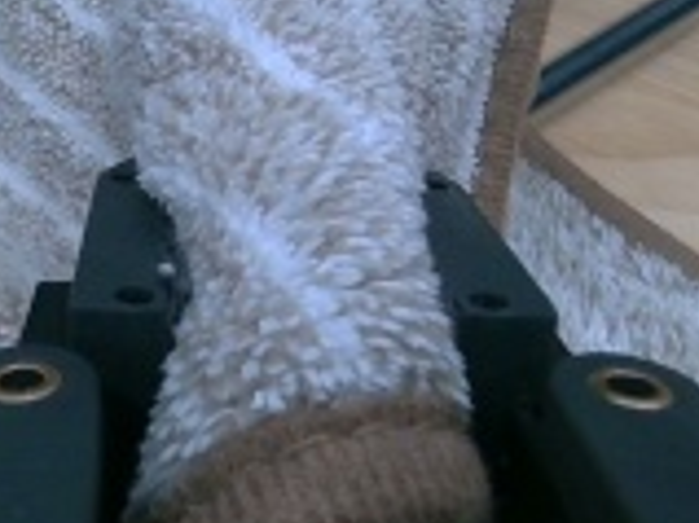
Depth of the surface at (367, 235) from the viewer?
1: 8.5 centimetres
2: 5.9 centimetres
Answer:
1
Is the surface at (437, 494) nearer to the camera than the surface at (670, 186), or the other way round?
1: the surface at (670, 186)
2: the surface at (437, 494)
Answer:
2
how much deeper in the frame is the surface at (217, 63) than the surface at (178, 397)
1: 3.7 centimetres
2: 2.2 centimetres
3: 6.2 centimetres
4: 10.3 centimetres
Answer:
2
